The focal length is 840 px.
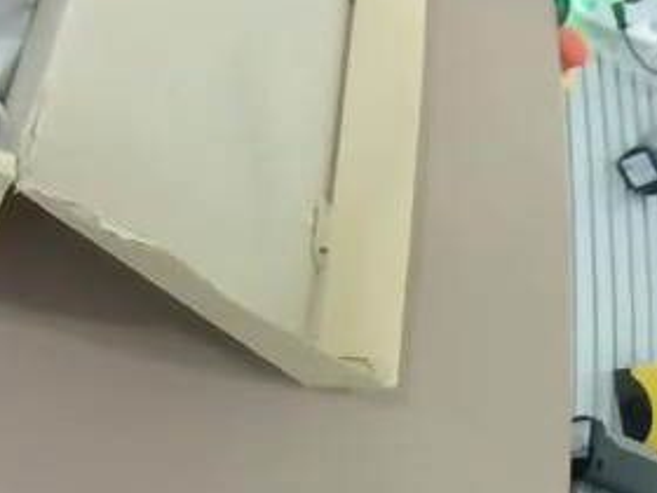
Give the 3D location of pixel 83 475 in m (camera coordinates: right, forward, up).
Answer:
(-0.103, 0.334, -0.094)

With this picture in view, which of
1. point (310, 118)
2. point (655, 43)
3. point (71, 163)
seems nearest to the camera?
point (71, 163)

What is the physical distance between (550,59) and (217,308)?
0.405 m

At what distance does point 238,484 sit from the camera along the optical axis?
375 millimetres

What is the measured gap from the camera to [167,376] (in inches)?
14.56

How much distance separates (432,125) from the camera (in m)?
0.517

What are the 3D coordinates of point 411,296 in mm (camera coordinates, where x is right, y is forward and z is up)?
(46, 468, -27)

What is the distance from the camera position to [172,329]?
377 millimetres

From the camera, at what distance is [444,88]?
0.534 meters

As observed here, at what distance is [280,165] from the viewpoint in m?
0.399

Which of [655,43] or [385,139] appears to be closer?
[385,139]

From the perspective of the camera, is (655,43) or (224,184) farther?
(655,43)

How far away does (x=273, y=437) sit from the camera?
392 millimetres

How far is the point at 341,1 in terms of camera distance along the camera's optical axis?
490 mm

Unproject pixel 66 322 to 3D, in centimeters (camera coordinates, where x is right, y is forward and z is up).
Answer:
(-11.1, 34.9, -3.1)

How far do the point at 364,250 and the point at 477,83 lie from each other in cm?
18.5

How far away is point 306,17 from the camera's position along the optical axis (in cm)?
43.9

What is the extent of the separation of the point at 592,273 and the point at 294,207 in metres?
0.440

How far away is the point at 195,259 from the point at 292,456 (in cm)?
12.6

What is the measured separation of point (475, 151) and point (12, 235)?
0.978ft

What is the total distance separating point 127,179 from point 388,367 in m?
0.169

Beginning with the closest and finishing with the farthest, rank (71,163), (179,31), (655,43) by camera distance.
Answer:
1. (71,163)
2. (179,31)
3. (655,43)
